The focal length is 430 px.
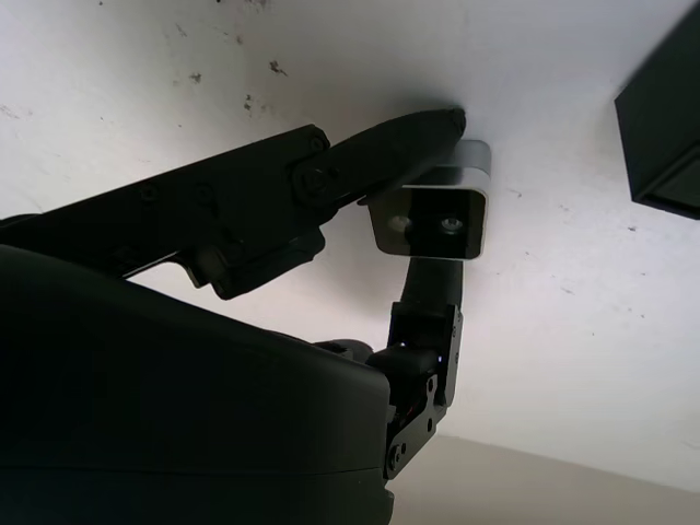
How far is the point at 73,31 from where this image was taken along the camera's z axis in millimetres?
143

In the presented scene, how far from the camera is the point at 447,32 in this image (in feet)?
0.384

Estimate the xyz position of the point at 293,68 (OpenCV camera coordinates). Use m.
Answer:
(-0.021, -0.063, 0.138)

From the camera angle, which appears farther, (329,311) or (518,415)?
(518,415)

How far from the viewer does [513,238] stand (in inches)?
7.47

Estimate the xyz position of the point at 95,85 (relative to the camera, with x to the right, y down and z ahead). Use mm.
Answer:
(-101, -68, 162)

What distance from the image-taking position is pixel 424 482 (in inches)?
30.85

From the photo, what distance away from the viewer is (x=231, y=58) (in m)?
0.139

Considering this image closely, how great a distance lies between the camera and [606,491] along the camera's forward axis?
25.53 inches

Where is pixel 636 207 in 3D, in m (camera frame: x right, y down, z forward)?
(0.103, -0.021, 0.158)

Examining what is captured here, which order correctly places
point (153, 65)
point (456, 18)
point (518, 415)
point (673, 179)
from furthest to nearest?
point (518, 415), point (153, 65), point (456, 18), point (673, 179)

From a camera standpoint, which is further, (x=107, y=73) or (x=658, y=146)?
(x=107, y=73)

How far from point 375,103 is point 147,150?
4.30 inches

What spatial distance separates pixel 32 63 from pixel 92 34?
1.46 inches

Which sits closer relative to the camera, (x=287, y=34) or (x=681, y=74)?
(x=681, y=74)

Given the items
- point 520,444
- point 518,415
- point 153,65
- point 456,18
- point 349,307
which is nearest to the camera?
point 456,18

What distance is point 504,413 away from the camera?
1.412 feet

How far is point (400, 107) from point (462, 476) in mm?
718

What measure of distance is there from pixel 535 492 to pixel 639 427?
404mm

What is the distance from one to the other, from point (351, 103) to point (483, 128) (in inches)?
1.77

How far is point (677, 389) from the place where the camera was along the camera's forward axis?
0.294 meters

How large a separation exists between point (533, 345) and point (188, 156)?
0.232 m

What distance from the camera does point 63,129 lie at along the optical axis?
0.189 metres
